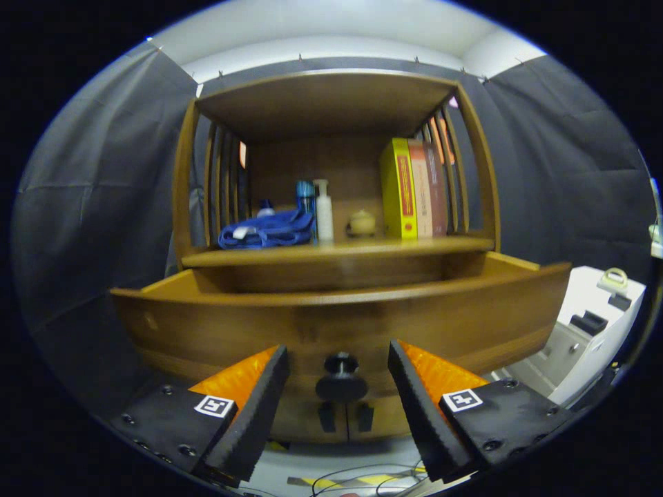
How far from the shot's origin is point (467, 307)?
16.3cm

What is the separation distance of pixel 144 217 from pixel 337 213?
819mm

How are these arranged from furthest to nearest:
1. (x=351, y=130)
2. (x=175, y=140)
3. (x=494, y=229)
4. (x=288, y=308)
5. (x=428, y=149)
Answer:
(x=175, y=140), (x=351, y=130), (x=428, y=149), (x=494, y=229), (x=288, y=308)

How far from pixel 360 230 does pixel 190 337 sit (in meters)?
0.559

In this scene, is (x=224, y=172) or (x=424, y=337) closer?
(x=424, y=337)

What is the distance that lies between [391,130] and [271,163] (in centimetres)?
44.1

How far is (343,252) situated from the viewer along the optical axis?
0.359 m

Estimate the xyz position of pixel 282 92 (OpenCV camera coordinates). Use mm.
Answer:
(-116, -424, 397)

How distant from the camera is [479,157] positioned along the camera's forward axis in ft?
1.133

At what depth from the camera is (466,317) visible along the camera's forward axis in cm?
16.5

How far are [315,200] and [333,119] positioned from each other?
0.998 ft

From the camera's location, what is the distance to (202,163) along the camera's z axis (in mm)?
990

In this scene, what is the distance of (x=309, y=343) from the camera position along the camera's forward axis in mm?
168

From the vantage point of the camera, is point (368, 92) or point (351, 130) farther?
point (351, 130)

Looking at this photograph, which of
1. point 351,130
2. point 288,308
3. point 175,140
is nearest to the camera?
point 288,308

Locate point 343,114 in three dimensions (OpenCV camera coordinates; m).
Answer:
(0.032, -0.448, 0.549)

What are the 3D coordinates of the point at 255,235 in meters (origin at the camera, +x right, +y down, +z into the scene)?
(-0.163, -0.032, 0.464)

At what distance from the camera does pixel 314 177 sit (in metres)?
0.728

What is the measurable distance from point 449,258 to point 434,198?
0.194 m

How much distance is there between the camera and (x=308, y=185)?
65.8 cm

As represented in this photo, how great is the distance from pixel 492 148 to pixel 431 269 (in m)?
0.995

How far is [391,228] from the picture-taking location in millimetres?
654

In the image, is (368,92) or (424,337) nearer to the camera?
(424,337)
